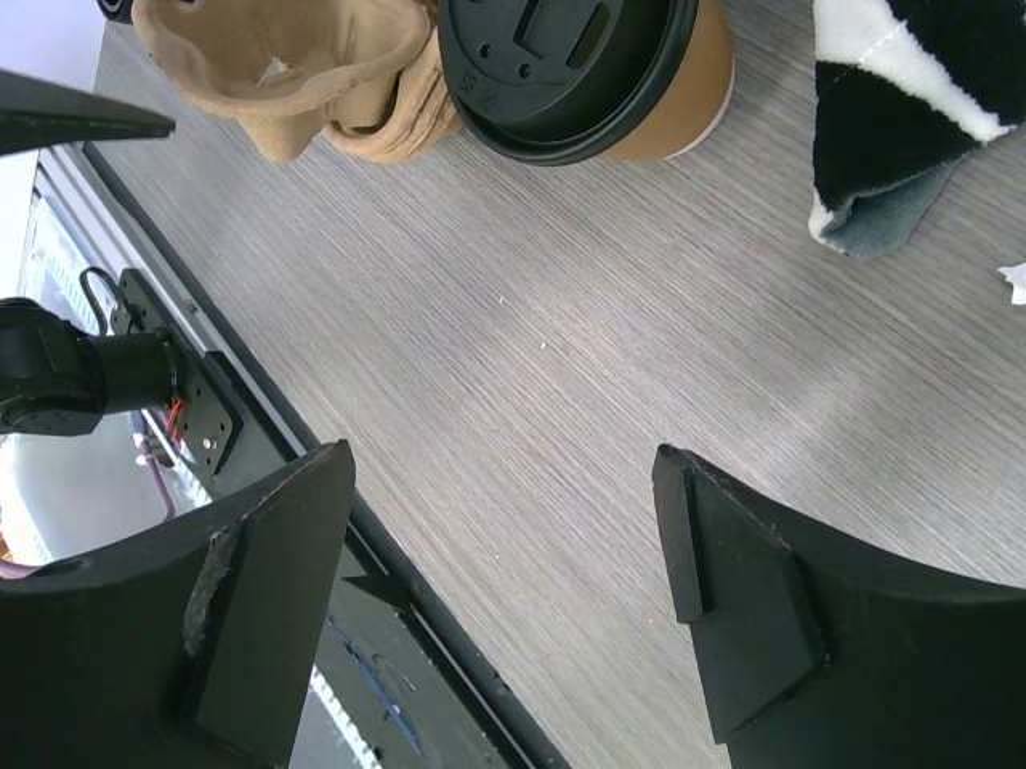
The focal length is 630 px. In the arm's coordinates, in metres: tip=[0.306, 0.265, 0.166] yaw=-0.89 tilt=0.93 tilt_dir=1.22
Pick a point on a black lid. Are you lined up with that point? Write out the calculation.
Black lid: at (553, 79)
Where the gripper would land if lowered straight down: (707, 394)
Error right in the picture ≈ -0.014 m
Error up in the picture ≈ 0.102 m
Picture right, in the arm's axes = (cos(yaw), sin(yaw)) = (cos(-0.89), sin(-0.89)) = (0.629, -0.777)
Picture up, in the arm's axes = (-sin(yaw), cos(yaw)) = (0.777, 0.629)
Move = error right * picture right + error up * picture up = -0.014 * (0.629, -0.777) + 0.102 * (0.777, 0.629) = (0.070, 0.075) m
New position = tip + move = (0.306, 0.265) + (0.070, 0.075) = (0.376, 0.340) m
Length of the move = sqrt(0.070^2 + 0.075^2) = 0.103 m
Lined up (within 0.02 m)? 0.103 >= 0.02, so no
